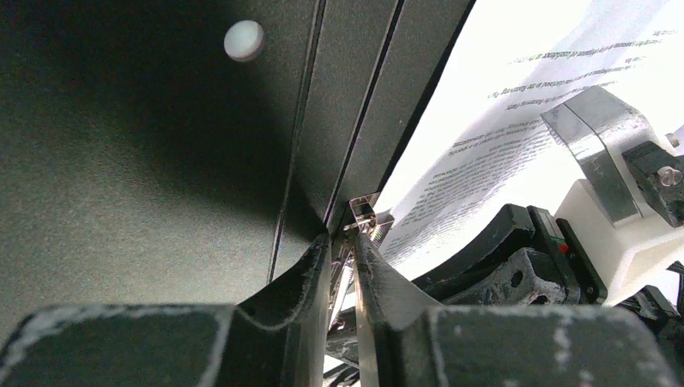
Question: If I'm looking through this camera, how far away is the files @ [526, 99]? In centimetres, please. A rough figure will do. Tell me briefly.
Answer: Close to 14 centimetres.

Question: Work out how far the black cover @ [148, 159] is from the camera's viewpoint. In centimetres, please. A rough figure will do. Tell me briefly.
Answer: The depth is 8 centimetres.

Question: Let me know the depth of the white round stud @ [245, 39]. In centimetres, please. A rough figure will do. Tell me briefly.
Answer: The white round stud @ [245, 39] sits about 7 centimetres away.

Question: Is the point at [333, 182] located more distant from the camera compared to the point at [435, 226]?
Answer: nope

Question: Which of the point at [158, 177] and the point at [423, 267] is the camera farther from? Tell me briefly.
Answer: It would be the point at [423, 267].

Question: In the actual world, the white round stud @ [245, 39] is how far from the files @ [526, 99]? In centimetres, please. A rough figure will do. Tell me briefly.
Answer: Approximately 12 centimetres.

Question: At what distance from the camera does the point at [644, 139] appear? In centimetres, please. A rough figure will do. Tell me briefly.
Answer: Somewhere near 12 centimetres.

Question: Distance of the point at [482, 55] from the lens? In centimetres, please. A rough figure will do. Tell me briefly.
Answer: It's about 11 centimetres away.

